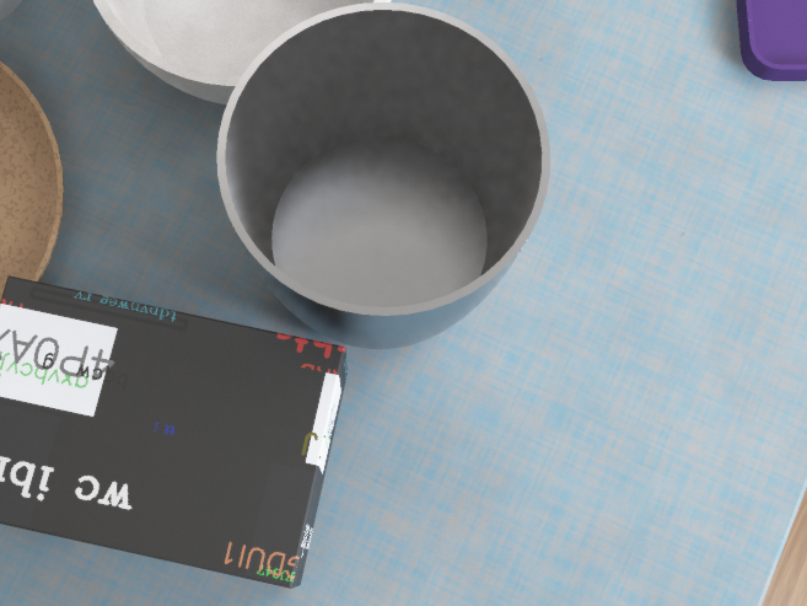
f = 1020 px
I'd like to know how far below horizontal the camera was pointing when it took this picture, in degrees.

76

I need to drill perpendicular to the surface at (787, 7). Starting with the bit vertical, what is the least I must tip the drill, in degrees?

0

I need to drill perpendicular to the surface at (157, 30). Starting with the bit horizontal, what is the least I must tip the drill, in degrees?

89

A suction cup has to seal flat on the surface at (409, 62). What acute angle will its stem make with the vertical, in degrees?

87

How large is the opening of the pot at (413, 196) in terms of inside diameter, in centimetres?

10

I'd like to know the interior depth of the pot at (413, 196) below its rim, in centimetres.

9

